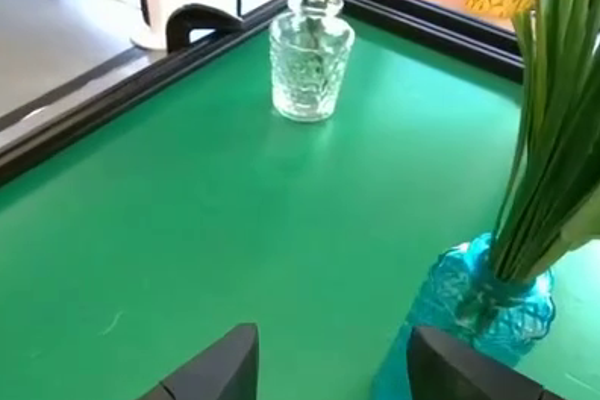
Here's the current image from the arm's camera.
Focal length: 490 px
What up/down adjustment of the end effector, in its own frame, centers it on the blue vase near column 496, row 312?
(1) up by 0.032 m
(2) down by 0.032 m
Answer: 2
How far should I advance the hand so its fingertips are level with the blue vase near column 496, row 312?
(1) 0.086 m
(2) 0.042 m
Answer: 1
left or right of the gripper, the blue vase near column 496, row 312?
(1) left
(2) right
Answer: 2
